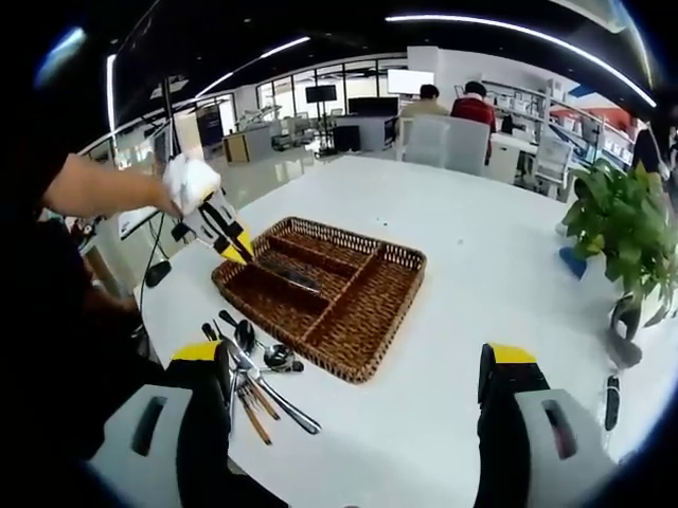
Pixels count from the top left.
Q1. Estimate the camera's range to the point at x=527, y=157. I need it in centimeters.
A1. Close to 204.7 cm.

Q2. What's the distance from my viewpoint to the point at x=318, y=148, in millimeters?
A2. About 4791 mm from the camera.

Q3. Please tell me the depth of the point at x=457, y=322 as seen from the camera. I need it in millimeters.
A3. Its depth is about 330 mm.

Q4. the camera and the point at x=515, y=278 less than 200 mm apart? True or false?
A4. False.

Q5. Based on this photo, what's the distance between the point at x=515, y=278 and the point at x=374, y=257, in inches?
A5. I'd say 12.6 in.

